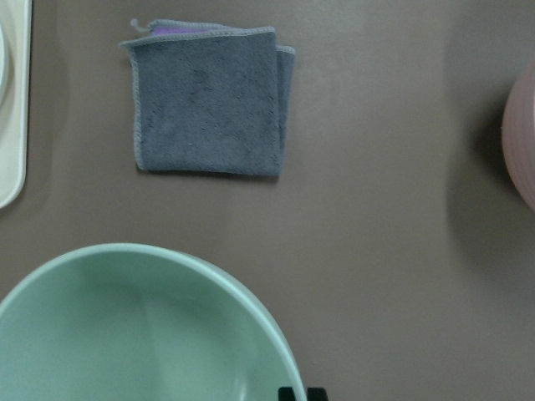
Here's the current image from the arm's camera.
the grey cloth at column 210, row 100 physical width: 0.129 m
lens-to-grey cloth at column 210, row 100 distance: 0.317 m
